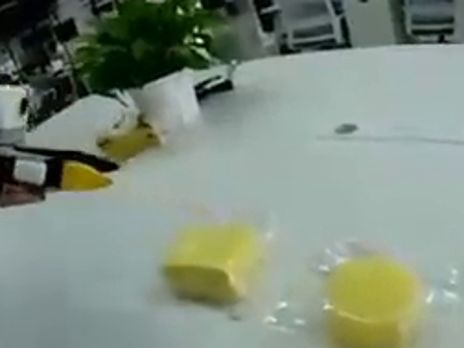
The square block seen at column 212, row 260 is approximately 0.096 metres in width.
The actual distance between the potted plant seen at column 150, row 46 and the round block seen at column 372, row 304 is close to 0.702 metres.
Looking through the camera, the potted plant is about 0.752 metres away.
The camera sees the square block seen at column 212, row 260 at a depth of 0.377 metres.
